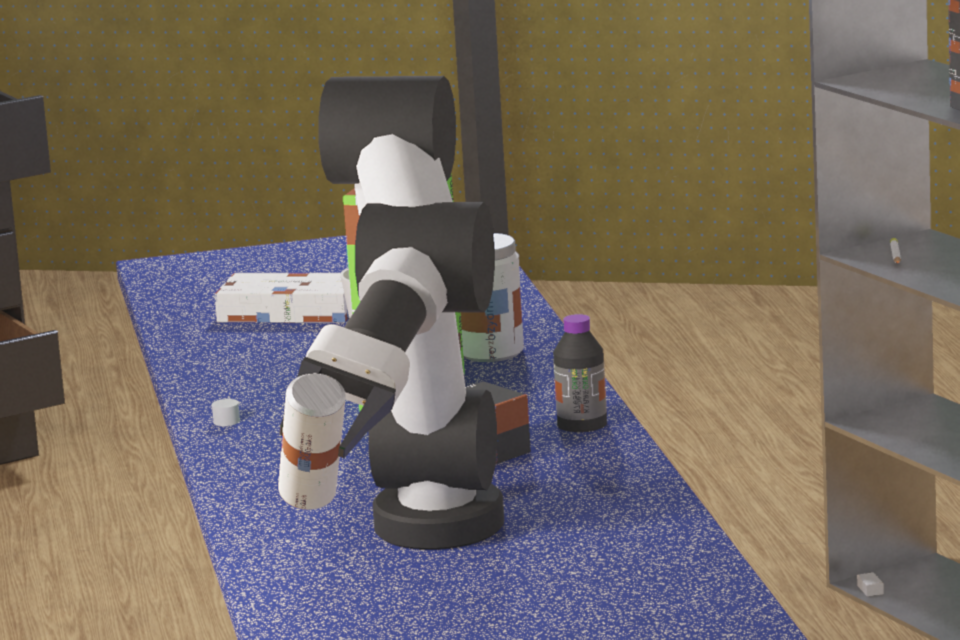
Operator: How far is the box at <282, 298> located from the bottle at <579, 378>?
Robot: About 62 cm apart.
Operator: i need the depth for the cylinder at <225, 412>
Robot: 383 cm from the camera.
Operator: Point <445, 510> vs the box at <282, 298>, which is nearer the lens?
Robot: It's point <445, 510>.
Operator: The bottle at <579, 378> is how far from the camera?
Robot: About 372 cm from the camera.
